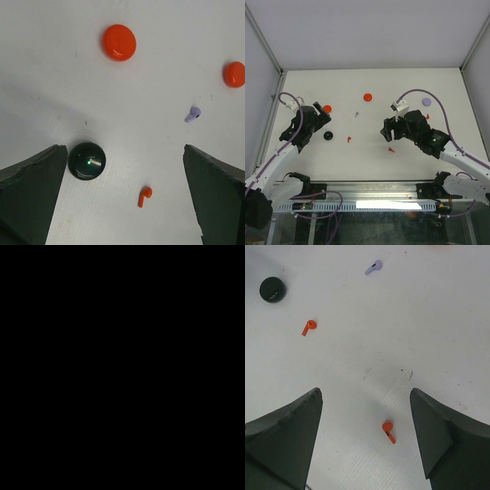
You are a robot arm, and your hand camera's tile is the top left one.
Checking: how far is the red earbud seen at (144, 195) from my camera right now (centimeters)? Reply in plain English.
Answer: The red earbud seen at (144, 195) lies at roughly 29.7 cm from the camera.
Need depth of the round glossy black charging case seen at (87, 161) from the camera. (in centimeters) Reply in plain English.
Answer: The round glossy black charging case seen at (87, 161) is at a depth of 24.8 cm.
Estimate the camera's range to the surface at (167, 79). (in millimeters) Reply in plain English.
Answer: The range from the camera to the surface at (167, 79) is 321 mm.
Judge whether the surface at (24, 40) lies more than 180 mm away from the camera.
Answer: Yes.
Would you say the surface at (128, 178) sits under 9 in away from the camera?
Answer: No.
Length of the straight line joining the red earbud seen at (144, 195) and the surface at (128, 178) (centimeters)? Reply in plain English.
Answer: The straight-line distance between the red earbud seen at (144, 195) and the surface at (128, 178) is 3.7 cm.
